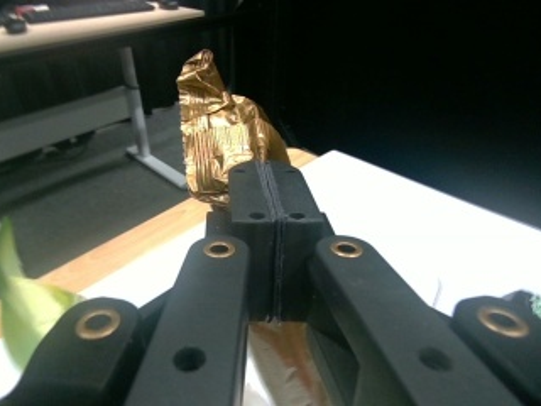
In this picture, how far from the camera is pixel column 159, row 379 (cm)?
approximately 4.6 cm
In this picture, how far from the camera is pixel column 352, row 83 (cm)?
approximately 113.2 cm
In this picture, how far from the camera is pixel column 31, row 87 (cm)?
approximately 161.4 cm
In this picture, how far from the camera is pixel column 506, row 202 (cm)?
approximately 86.4 cm
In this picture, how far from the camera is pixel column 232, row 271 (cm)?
approximately 7.0 cm
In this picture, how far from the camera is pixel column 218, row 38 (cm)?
approximately 232.2 cm
